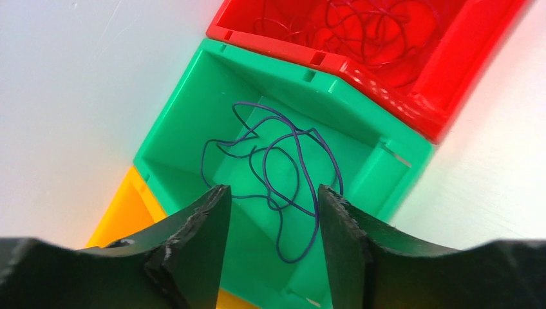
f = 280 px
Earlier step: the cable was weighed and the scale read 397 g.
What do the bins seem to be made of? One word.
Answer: Plastic
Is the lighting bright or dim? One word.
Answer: Bright
Tell me the distance from the viewpoint to the red bin at pixel (x=443, y=96).
Answer: 141 millimetres.
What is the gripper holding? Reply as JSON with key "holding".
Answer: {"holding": null}
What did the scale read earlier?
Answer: It read 397 g.
Along the viewing direction, how far away is the green bin at pixel (x=193, y=115)?
Answer: 237 millimetres.
Depth estimate for the point at (x=174, y=53), please.
Answer: 216 millimetres.
